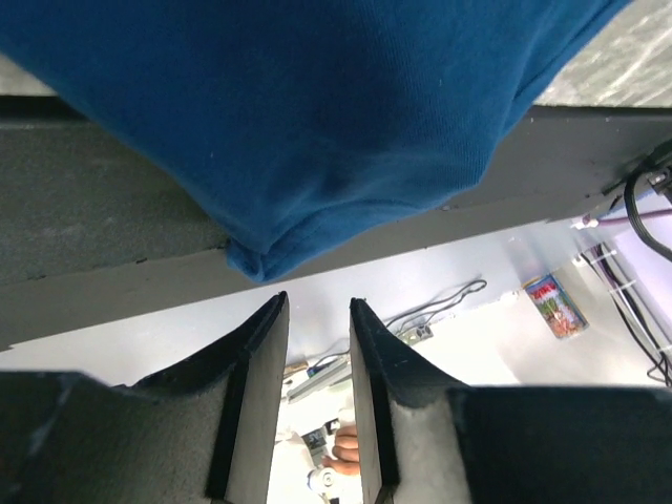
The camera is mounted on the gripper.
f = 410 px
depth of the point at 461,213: 24.5 centimetres.
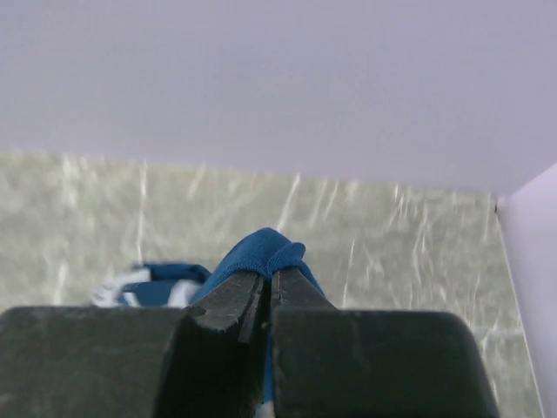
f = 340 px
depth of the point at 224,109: 43.0 centimetres.
